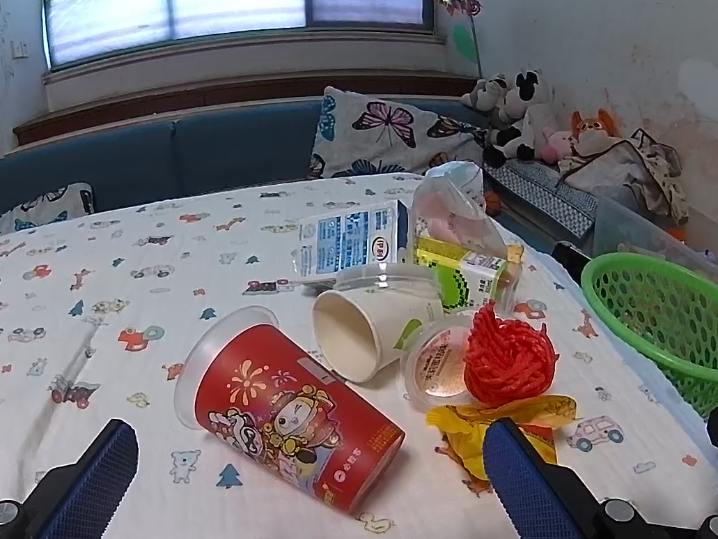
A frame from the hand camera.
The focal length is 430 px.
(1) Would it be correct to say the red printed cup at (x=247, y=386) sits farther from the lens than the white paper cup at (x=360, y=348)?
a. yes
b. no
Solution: b
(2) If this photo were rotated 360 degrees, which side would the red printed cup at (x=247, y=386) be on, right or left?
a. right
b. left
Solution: b
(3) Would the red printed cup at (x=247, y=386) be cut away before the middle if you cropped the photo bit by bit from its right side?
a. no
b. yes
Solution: a
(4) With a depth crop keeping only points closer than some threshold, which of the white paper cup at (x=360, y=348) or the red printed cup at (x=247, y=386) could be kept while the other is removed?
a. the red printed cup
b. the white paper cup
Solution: a
